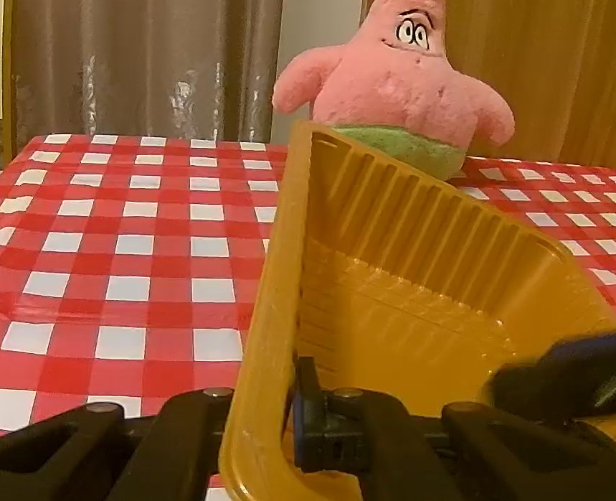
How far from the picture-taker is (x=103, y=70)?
1.293 meters

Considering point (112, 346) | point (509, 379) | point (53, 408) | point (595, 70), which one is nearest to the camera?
point (509, 379)

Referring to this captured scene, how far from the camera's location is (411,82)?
0.458 meters

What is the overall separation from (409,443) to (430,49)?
1.557ft

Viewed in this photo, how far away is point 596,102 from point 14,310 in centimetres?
70.8

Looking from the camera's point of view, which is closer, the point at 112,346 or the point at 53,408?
the point at 53,408

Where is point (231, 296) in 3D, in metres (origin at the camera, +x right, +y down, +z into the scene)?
(-0.048, 0.029, 0.337)

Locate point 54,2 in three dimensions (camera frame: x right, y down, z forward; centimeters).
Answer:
(-65.5, -64.4, 117.4)

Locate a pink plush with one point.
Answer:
(400, 83)

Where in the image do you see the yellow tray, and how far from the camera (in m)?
(414, 284), 0.347 m

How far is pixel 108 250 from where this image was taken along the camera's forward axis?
1.186 feet

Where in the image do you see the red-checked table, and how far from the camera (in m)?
(99, 270), 0.337 m

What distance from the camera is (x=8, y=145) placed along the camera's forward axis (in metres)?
1.234

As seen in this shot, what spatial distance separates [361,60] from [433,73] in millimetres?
68

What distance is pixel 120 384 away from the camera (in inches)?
10.03

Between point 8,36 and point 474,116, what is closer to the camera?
point 474,116

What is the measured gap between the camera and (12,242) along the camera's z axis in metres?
0.347

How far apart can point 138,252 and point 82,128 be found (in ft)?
3.789

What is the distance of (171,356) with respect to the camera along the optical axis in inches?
11.03

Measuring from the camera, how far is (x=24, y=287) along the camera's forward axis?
306mm
